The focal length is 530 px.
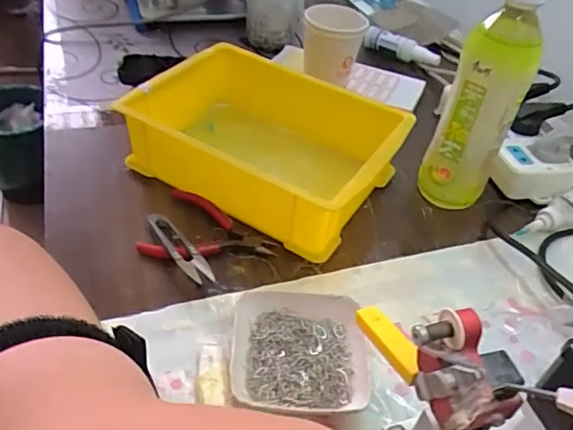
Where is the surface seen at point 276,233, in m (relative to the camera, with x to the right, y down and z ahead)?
(-0.009, 0.017, 0.485)

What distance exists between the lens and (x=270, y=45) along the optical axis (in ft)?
2.530

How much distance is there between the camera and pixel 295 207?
0.444 metres

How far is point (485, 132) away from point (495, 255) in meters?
0.116

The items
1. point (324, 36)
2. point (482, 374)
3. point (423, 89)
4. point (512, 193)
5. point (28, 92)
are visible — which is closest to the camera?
point (482, 374)

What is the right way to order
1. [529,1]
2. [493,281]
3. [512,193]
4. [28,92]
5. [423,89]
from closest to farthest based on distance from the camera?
1. [529,1]
2. [493,281]
3. [512,193]
4. [423,89]
5. [28,92]

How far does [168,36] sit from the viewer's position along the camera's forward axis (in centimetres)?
77.9

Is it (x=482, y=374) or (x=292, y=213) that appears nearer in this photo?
(x=482, y=374)

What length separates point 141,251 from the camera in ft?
1.502

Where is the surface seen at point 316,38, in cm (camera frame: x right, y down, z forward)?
(3.5, -20.8, 63.3)

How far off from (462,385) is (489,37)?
0.312 m

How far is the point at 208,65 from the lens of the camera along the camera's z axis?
0.588m

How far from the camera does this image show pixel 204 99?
619 mm

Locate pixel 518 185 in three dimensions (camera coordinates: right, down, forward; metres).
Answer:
(0.236, -0.030, 0.547)

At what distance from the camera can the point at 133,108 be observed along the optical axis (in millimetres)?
508

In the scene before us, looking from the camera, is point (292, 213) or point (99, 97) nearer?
point (292, 213)

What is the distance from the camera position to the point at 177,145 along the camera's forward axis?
0.478 metres

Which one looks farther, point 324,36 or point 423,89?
point 423,89

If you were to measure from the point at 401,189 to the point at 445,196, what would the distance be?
5.8 centimetres

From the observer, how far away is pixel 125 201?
0.520m

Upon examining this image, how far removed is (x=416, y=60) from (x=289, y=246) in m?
0.430

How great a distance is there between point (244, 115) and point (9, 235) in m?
0.381

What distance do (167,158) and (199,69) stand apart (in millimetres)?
136
